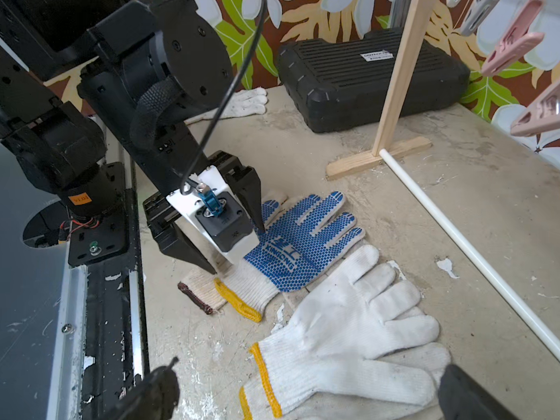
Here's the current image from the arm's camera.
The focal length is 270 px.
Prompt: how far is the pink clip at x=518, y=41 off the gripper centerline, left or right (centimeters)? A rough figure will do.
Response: right by 16cm

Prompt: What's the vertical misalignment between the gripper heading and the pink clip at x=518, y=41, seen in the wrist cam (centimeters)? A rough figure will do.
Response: up by 11cm

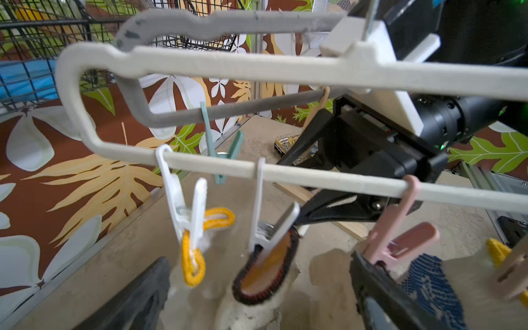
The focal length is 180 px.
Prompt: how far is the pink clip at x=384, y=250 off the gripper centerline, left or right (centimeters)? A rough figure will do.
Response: right by 8cm

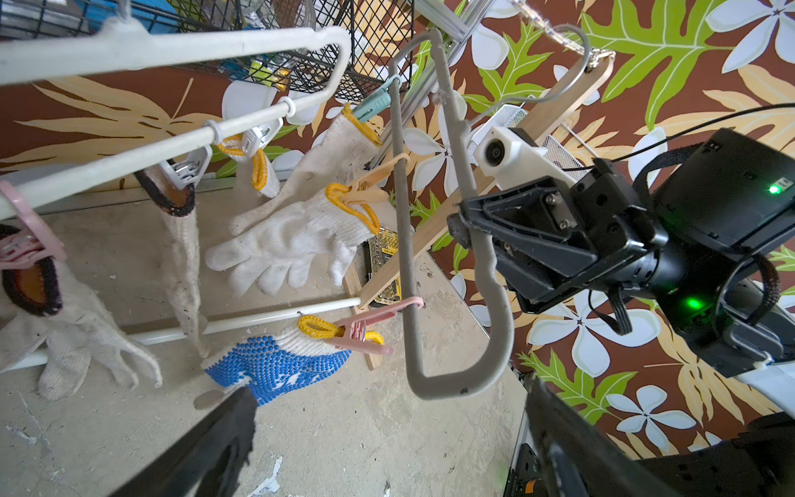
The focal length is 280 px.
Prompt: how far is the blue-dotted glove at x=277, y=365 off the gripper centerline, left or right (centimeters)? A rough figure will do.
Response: left by 11cm

